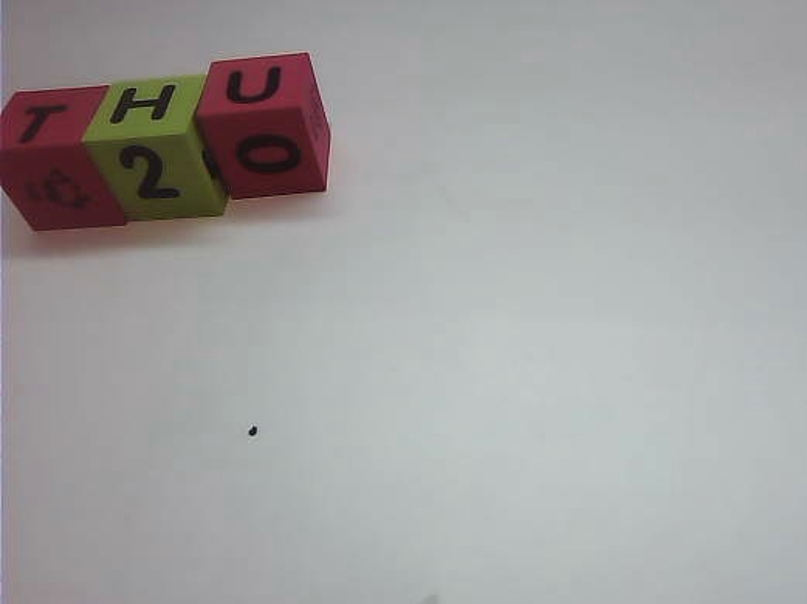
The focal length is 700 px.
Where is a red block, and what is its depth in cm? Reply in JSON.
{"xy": [259, 115], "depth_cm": 33.8}
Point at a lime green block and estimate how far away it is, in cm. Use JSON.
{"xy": [143, 140], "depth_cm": 33.0}
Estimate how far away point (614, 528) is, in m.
0.25
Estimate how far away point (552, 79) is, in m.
0.43
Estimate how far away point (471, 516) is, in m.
0.26
